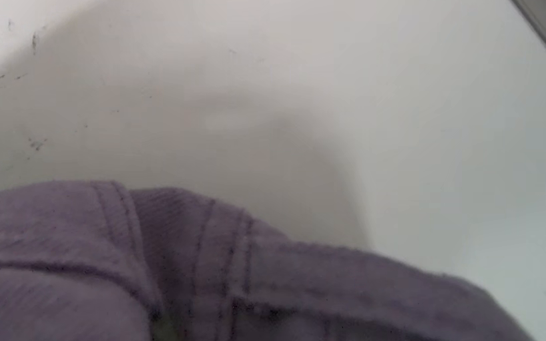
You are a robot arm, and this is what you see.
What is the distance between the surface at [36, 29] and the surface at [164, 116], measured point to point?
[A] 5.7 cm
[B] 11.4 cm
[A] 5.7 cm
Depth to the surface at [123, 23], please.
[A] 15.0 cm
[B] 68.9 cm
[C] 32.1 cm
[A] 15.0 cm
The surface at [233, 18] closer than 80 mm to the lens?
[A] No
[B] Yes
[A] No
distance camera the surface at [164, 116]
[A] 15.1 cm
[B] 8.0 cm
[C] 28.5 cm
[A] 15.1 cm
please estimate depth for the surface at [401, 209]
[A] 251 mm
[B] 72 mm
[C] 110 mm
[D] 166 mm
[D] 166 mm
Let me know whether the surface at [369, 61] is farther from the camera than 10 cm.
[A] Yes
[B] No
[A] Yes
